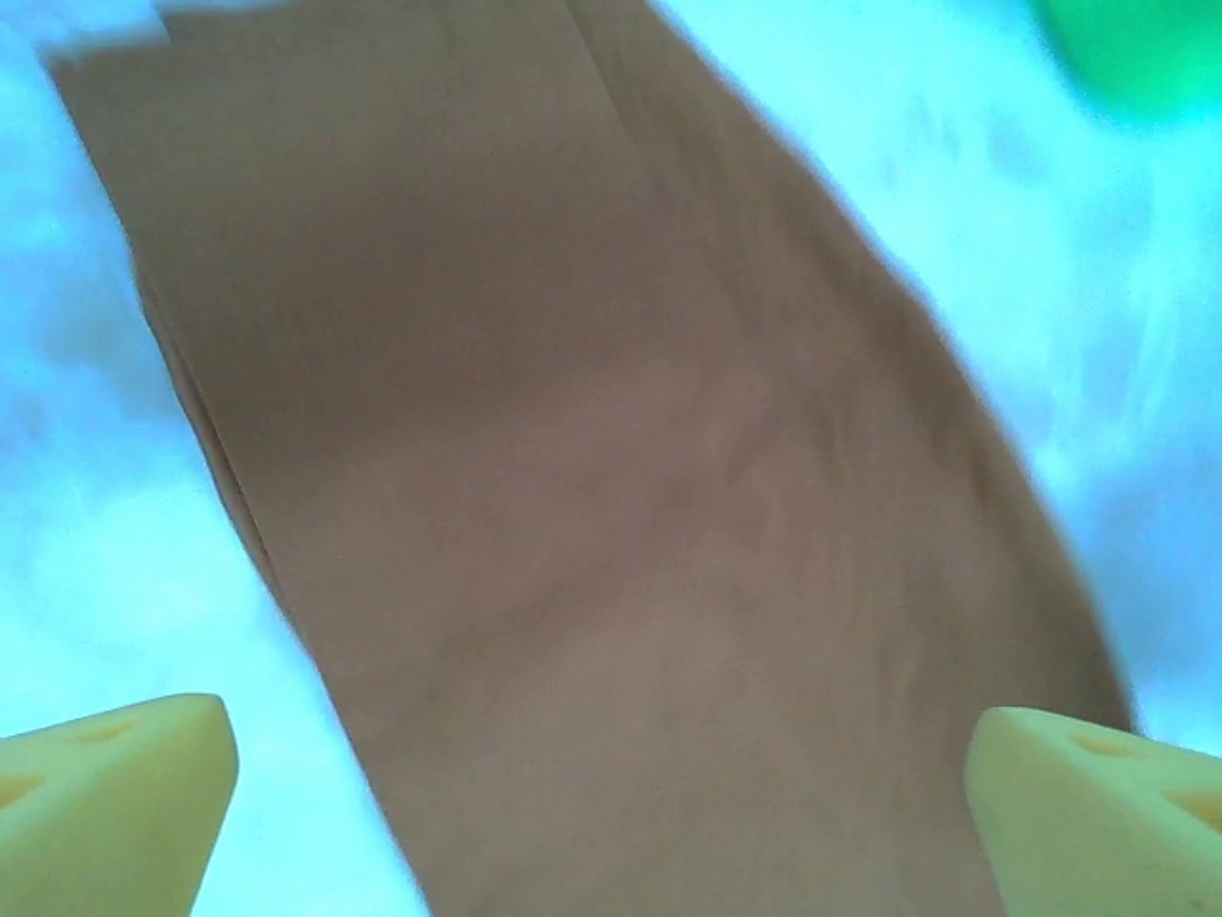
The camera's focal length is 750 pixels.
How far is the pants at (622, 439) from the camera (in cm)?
30.6
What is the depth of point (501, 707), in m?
0.268
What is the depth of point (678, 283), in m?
0.315
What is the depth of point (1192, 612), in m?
0.315
